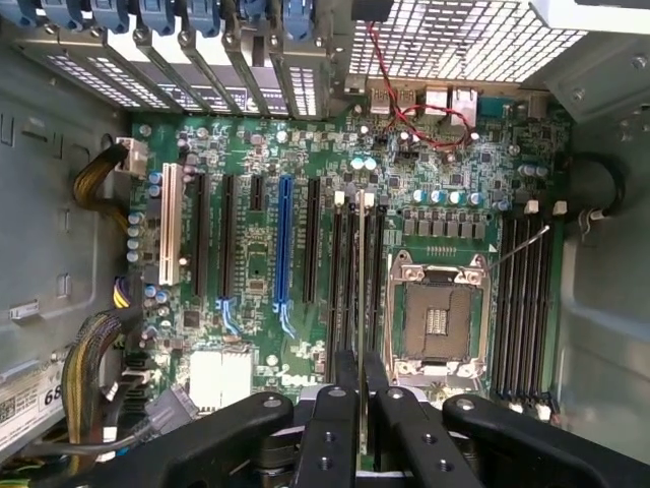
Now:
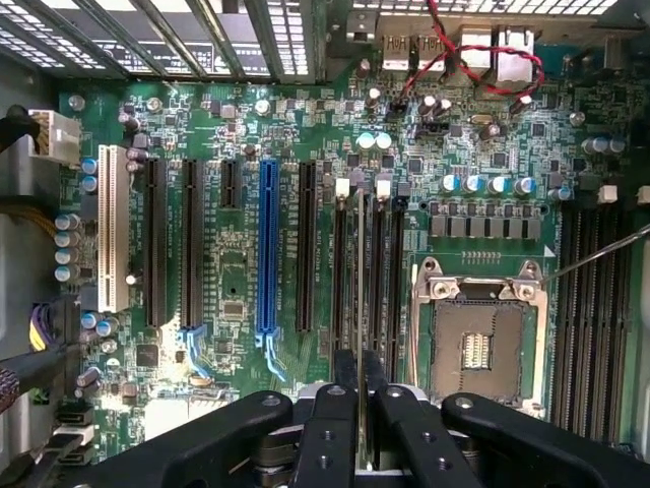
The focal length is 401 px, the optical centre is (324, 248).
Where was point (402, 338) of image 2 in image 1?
[381, 309]
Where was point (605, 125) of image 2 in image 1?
[535, 155]
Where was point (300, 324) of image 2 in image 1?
[306, 297]
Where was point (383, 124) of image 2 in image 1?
[370, 151]
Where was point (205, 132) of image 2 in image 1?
[239, 154]
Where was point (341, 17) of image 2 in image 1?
[341, 77]
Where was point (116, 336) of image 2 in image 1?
[168, 304]
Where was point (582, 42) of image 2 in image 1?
[514, 97]
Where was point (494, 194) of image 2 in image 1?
[451, 205]
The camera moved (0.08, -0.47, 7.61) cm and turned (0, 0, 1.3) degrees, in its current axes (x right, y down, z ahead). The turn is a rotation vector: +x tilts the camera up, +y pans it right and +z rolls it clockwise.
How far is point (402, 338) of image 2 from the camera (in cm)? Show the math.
Same point in image 1: (381, 309)
Lens distortion: small
With the camera's turn undone = (381, 309) rotated by (0, 0, -1.3) degrees = (382, 308)
Disparity in y = 308 - 338 = -30 px
Pixels from centre = 308 - 248 = 60 px
Depth = (focal length * move down - pixels from centre * move ahead) / disparity = (401 * (-0.47) - 60 * 7.61) / (-30) = (-188.47 - 456.6) / (-30) = -645.07 / (-30) = 21.5 cm
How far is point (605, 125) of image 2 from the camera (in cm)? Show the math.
Same point in image 1: (535, 155)
Lens distortion: small
With the camera's turn undone = (535, 155) rotated by (0, 0, -1.3) degrees = (533, 150)
Disparity in x = 533 - 605 = -72 px
Pixels from centre = 533 - 324 = 209 px
Depth = (focal length * move right - pixels from centre * move ahead) / disparity = (401 * 0.08 - 209 * 7.61) / (-72) = (32.08 - 1590.49) / (-72) = -1558.41 / (-72) = 21.6 cm
